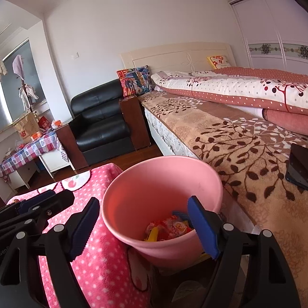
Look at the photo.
Comparing how far the spot at pixel (100, 66) and the brown leaf-pattern bedspread located at (252, 154) are from the camera, the nearer is the brown leaf-pattern bedspread located at (252, 154).
The distance between the camera and the spot at pixel (96, 267) comes out to 0.162 m.
The range from the camera to the spot at pixel (155, 168) is 0.347 m.
Comparing the spot at pixel (261, 158) with the spot at pixel (119, 126), the object at greater depth is the spot at pixel (119, 126).
The range from the camera to the spot at pixel (58, 130) is 1.232 m.
The spot at pixel (58, 58) has a depth from the camera of 1.408 m.
